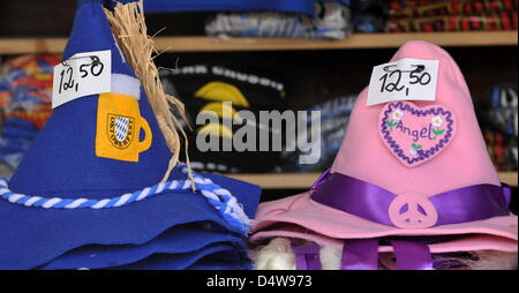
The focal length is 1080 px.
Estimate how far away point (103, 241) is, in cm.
118.4
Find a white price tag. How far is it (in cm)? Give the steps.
Pixel: (404, 81)
Edge pixels: (369, 88), (437, 74)
Apparent size = √((437 − 369)² + (88 − 74)²) = 69 px
True size ≈ 9.0 cm
Distance = focal length × true size / apparent size = 1080 × 9.0 / 69 = 140.9 cm
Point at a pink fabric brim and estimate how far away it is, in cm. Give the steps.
Pixel: (366, 230)
Edge pixels: (257, 218), (516, 239)
Apparent size = √((516 − 257)² + (239 − 218)²) = 260 px
True size ≈ 31.5 cm
Distance = focal length × true size / apparent size = 1080 × 31.5 / 260 = 130.8 cm
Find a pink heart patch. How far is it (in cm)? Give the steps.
Pixel: (415, 130)
Edge pixels: (380, 129), (453, 133)
Apparent size = √((453 − 380)² + (133 − 129)²) = 73 px
True size ≈ 9.3 cm
Distance = focal length × true size / apparent size = 1080 × 9.3 / 73 = 137.6 cm
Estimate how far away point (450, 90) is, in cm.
138.6
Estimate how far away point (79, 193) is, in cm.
126.1
